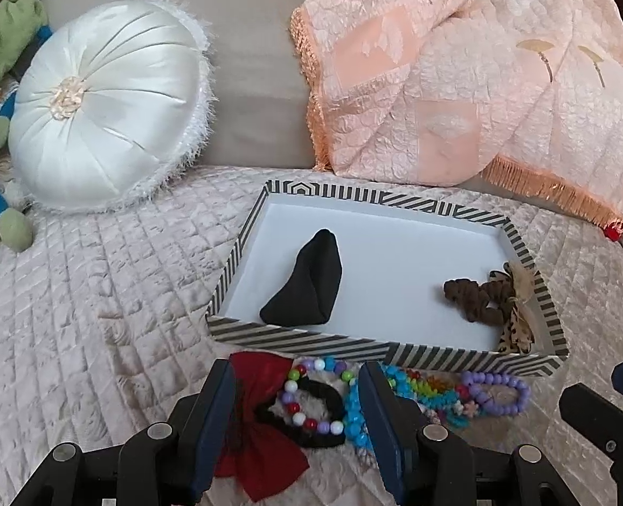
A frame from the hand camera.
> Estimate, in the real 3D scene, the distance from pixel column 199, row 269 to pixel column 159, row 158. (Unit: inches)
Somewhere around 7.4in.
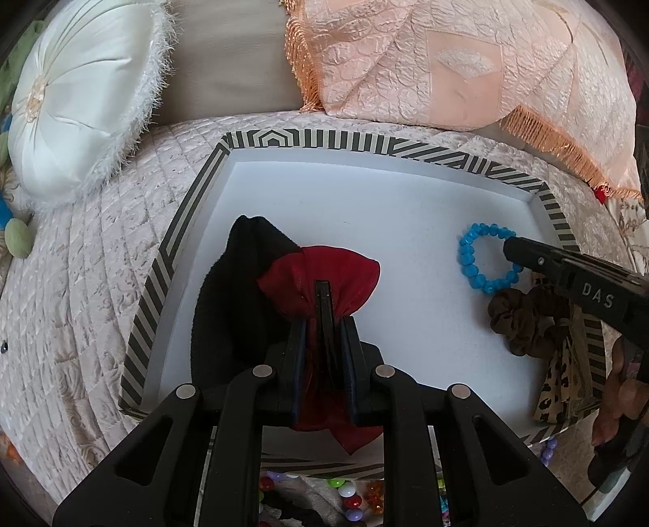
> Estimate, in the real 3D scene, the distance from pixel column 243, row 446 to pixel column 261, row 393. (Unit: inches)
Somewhere around 0.9in.
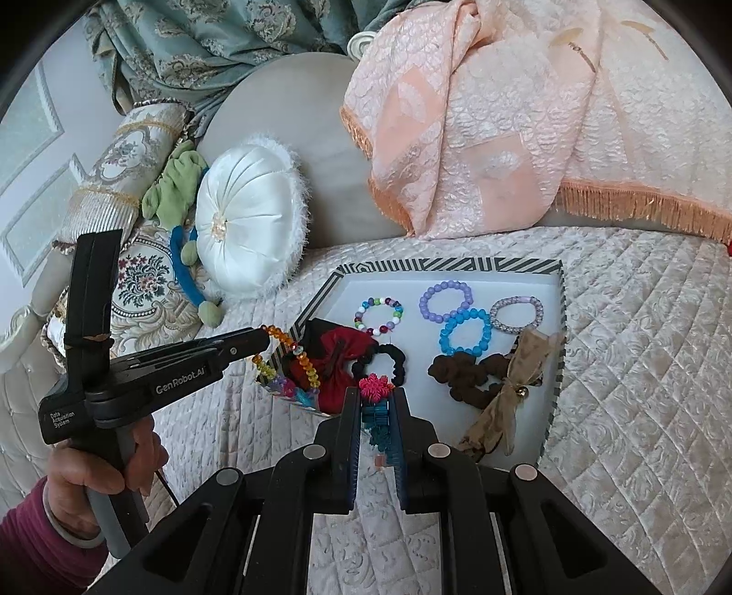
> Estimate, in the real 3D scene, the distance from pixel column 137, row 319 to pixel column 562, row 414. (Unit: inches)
Somewhere around 33.6in.
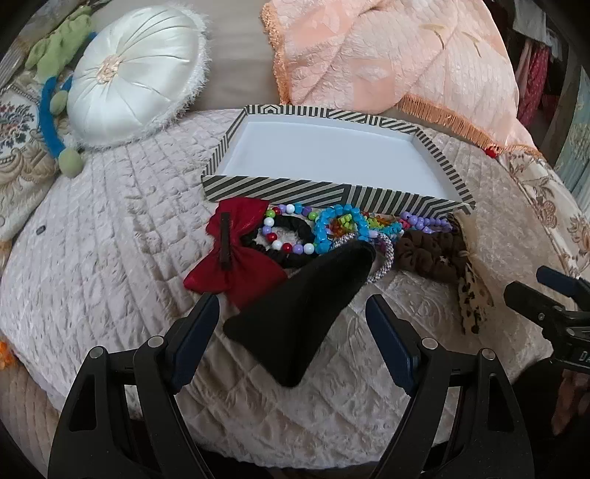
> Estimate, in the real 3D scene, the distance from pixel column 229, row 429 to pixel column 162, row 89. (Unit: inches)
Somewhere around 20.0in.
